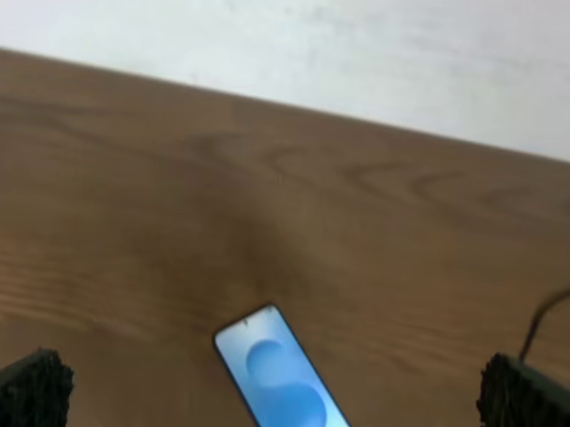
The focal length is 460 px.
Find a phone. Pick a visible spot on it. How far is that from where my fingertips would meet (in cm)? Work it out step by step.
Where the fingertips would meet: pixel (274, 378), depth ≈ 9.5 cm
Phone: pixel (298, 417), depth ≈ 42.3 cm
Forward = object depth - fingertip depth = 42.3 - 9.5 = 32.8 cm
Right of the fingertips ≈ 1.9 cm
Down from the fingertips ≈ 15.3 cm
Distance = √(forward² + right² + down²) = √(32.8² + 1.9² + 15.3²) = 36.2 cm
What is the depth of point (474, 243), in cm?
58.7
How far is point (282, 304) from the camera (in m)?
0.488
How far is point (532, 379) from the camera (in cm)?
7.9
